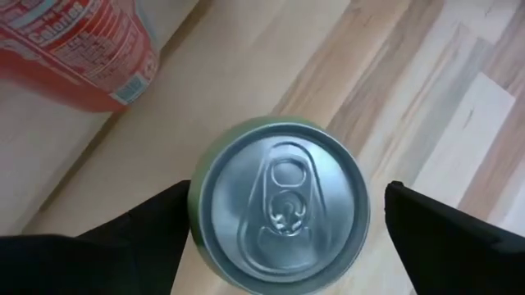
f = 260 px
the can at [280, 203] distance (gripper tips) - 29 mm.
